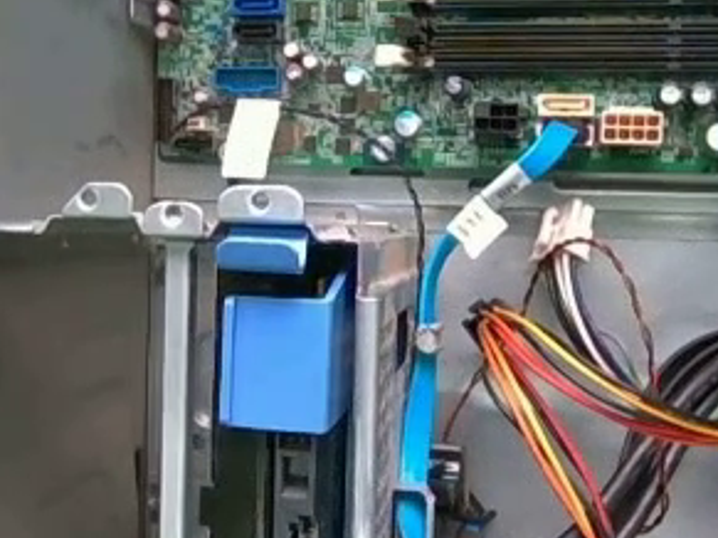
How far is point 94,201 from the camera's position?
0.199 meters

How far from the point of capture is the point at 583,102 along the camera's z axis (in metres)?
0.313

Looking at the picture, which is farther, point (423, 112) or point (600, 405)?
point (423, 112)

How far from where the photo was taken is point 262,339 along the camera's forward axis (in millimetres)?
194

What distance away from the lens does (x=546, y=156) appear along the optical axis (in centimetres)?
27.5

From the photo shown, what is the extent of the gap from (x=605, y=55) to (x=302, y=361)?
0.171 m

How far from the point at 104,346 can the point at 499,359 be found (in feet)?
0.424

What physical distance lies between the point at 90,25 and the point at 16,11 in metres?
0.042

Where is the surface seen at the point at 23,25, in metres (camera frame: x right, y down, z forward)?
(-0.092, -0.067, 0.260)

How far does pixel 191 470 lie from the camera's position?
20.5 cm

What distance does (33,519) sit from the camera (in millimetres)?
267

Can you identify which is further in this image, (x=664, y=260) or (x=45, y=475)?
(x=664, y=260)

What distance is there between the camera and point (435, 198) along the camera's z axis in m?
0.338

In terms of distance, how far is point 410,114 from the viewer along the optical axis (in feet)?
1.055

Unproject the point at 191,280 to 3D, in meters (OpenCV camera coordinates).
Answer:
(-0.035, 0.002, 0.201)

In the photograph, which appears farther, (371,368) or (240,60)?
(240,60)

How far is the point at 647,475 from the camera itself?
0.918 feet

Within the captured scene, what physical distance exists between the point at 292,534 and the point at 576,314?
0.139 metres

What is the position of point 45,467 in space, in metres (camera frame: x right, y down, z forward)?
(-0.089, 0.056, 0.276)

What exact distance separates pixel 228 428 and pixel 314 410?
1.9 cm

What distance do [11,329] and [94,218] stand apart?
2.80 inches

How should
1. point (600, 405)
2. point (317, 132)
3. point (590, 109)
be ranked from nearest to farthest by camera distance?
point (600, 405) → point (590, 109) → point (317, 132)

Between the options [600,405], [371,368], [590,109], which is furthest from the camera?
[590,109]
